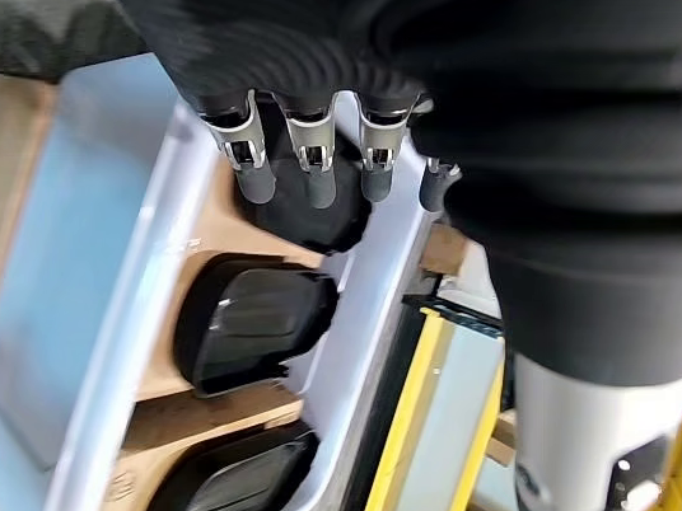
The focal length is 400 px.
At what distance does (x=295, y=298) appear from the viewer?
446mm

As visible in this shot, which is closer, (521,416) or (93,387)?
(521,416)

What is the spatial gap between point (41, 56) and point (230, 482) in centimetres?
50.6

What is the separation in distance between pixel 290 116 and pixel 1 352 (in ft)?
1.31

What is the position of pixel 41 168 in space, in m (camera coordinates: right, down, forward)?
(-0.274, -0.079, 0.370)

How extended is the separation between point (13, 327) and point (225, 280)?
207 millimetres

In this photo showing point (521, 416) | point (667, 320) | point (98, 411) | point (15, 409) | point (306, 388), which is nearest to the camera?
point (667, 320)

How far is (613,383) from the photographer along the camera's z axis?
58 mm

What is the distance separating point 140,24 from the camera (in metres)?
0.08

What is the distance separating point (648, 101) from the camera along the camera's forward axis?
0.04 meters

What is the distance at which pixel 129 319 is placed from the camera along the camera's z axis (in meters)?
0.23

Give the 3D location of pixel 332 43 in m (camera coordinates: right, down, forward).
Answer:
(-0.002, -0.040, 0.078)

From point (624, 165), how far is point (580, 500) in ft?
0.19

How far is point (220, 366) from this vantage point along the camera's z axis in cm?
37.8

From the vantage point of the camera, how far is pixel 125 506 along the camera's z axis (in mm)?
305

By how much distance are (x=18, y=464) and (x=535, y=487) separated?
0.41 metres

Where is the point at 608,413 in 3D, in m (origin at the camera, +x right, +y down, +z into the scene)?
(0.041, 0.025, 0.061)

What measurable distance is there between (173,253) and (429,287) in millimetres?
1204

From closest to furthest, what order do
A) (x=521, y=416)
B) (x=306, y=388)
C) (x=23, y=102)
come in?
(x=521, y=416) < (x=23, y=102) < (x=306, y=388)

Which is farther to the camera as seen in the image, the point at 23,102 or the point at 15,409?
the point at 23,102

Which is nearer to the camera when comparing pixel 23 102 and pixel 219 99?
pixel 219 99

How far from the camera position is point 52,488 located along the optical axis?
0.23m

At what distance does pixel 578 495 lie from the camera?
68 mm
